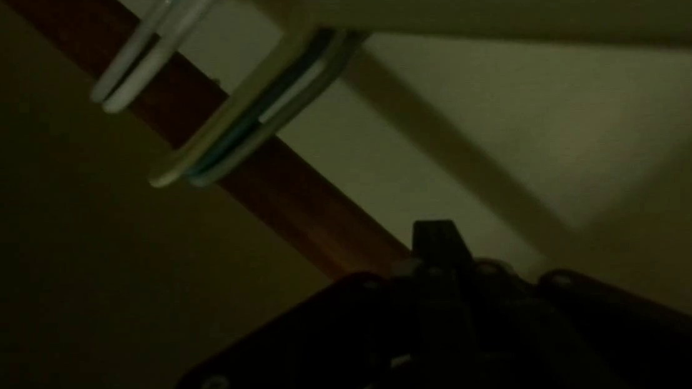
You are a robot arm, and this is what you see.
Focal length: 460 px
farther one between point (577,69) and point (45,12) - point (577,69)
the brown rail seen at (330,225) to point (541,178) dist - 285 millimeters
